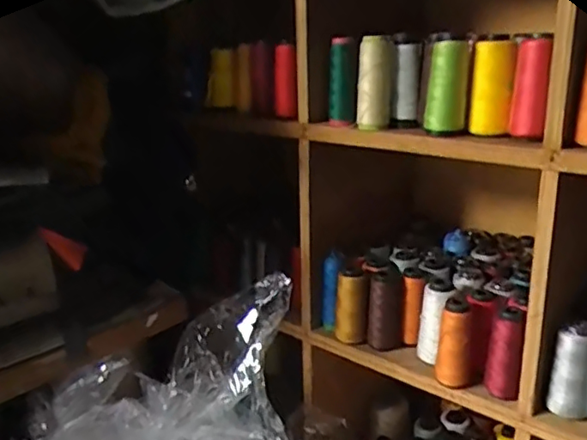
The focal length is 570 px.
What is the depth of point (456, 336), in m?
0.72
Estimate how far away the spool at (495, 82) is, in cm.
65.2
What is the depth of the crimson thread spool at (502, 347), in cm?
70.6
